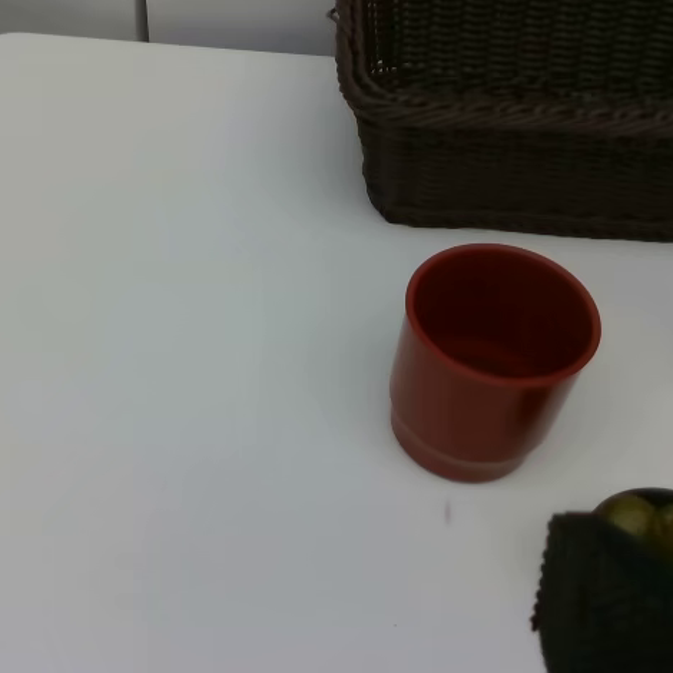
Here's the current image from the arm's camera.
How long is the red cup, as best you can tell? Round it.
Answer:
approx. 4 in
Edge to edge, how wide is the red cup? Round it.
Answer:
approx. 3 in
